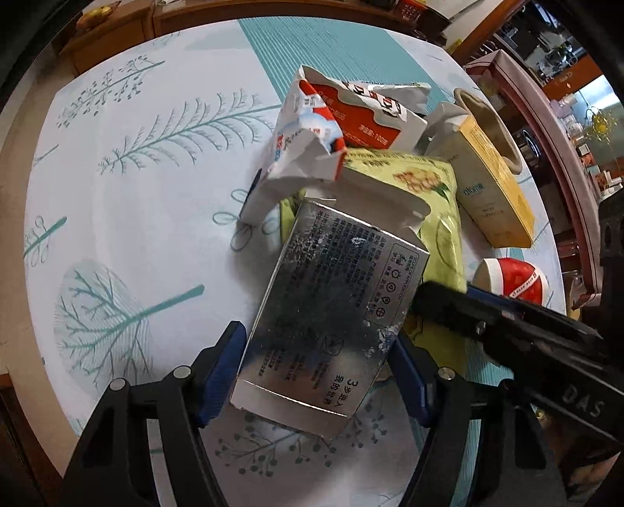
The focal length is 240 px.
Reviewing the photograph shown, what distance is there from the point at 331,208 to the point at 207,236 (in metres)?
0.072

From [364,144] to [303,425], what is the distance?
0.163 metres

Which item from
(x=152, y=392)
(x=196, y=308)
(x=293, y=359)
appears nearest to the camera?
(x=152, y=392)

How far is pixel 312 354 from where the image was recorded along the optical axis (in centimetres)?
9.3

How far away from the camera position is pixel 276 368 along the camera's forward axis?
94 millimetres

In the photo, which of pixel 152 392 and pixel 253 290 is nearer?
pixel 152 392

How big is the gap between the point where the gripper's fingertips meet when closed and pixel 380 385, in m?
0.060

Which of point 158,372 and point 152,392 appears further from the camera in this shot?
point 158,372

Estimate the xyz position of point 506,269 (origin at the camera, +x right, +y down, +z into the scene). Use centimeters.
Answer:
(14.6, 0.4, 13.7)

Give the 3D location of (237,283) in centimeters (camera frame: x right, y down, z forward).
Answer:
(-3.9, 1.0, 12.3)

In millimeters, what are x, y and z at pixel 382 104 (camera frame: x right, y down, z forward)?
(43, -96, 118)

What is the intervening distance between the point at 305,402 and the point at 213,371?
4.4 centimetres

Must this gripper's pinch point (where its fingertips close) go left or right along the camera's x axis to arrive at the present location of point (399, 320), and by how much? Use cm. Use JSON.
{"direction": "right", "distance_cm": 3.7}

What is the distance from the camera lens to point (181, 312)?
0.113 metres

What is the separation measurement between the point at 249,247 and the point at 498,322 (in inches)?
4.98

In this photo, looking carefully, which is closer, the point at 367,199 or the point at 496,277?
the point at 367,199

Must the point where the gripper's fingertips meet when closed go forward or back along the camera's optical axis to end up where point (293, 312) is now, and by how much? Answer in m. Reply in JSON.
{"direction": "back", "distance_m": 0.038}

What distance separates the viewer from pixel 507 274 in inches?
5.34

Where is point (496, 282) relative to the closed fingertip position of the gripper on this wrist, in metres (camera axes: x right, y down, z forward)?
(0.132, -0.021, 0.003)

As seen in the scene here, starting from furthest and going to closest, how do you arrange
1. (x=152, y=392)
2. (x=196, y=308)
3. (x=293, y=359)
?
(x=196, y=308) > (x=293, y=359) > (x=152, y=392)

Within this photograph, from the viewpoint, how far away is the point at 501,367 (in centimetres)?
16.7

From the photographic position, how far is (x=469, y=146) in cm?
12.9

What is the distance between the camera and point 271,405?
9.5 cm

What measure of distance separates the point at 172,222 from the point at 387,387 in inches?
6.44

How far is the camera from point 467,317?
0.274ft

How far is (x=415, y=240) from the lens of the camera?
9.5cm

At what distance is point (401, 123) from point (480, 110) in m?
0.161
